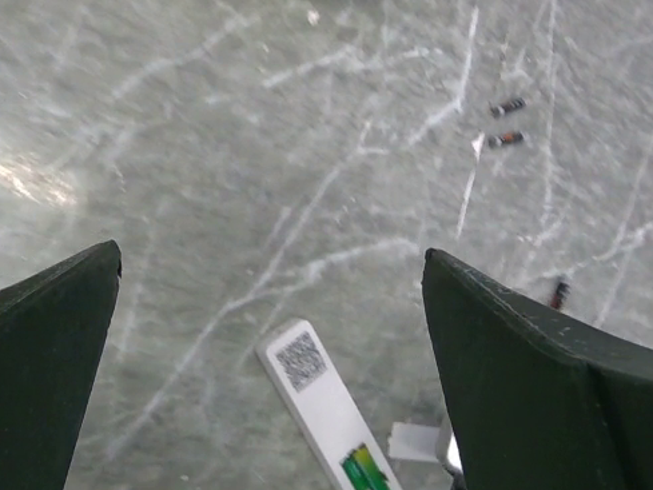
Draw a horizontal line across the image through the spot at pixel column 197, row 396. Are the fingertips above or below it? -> above
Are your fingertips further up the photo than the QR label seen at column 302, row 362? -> yes
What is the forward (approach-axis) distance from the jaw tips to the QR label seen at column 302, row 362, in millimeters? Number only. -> 44
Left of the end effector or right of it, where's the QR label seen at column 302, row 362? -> right
